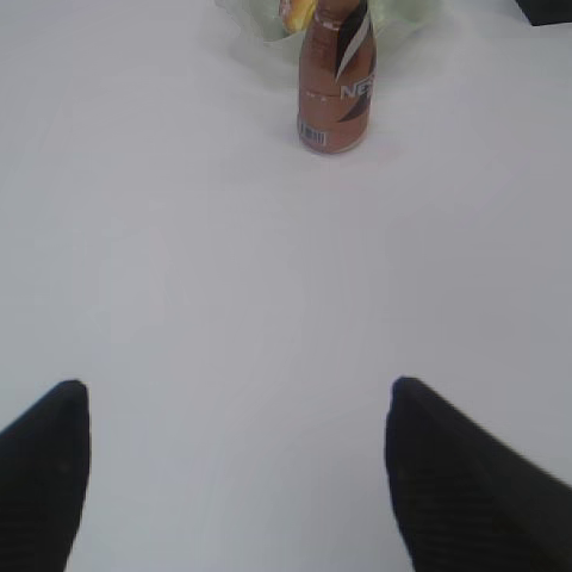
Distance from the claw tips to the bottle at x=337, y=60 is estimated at 34.8 centimeters.
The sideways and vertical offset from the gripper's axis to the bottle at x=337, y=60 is 7.4 centimeters to the right and 6.0 centimeters up.
